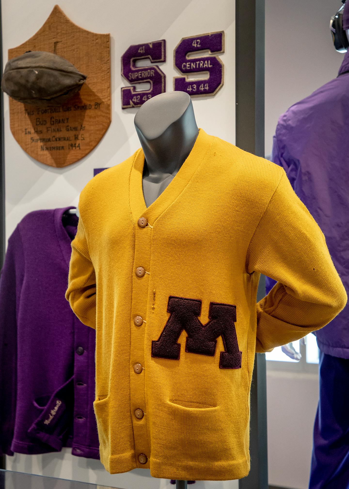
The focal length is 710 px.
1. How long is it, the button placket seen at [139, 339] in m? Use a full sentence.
The actual length of the button placket seen at [139, 339] is close to 0.51 m.
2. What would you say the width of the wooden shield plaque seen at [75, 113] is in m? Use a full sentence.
Width-wise, the wooden shield plaque seen at [75, 113] comes in at 0.31 m.
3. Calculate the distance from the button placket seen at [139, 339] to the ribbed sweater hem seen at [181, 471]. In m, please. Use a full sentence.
Going straight from the button placket seen at [139, 339] to the ribbed sweater hem seen at [181, 471] covers 0.27 m.
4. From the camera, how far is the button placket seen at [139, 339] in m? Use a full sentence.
Seen from the camera, the button placket seen at [139, 339] lies at a depth of 1.45 m.
